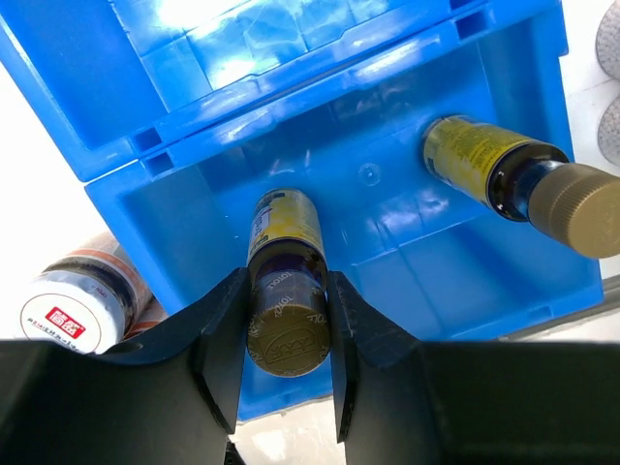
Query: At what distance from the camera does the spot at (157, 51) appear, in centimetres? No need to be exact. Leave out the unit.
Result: 24
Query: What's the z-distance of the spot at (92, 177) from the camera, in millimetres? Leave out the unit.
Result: 162
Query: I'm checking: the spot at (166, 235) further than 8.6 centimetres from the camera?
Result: Yes
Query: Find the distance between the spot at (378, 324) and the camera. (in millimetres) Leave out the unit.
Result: 91
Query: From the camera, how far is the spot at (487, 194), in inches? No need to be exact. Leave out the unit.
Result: 7
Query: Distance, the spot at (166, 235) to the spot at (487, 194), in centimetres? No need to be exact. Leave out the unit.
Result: 16
